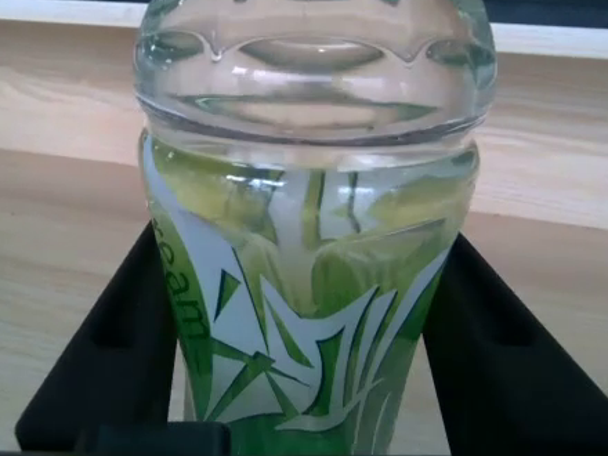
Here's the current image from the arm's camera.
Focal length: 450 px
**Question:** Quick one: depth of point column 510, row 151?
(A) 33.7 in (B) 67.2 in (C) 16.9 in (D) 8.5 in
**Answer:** (C) 16.9 in

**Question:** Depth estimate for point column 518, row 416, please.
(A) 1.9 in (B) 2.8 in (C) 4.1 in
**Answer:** (B) 2.8 in

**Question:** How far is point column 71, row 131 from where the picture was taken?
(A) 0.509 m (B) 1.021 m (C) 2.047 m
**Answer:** (A) 0.509 m

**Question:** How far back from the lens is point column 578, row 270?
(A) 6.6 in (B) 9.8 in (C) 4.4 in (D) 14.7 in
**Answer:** (D) 14.7 in

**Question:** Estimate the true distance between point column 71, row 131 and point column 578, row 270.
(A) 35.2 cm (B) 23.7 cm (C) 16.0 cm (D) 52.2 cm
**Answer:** (D) 52.2 cm

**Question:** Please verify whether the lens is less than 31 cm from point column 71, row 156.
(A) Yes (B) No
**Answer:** (B) No

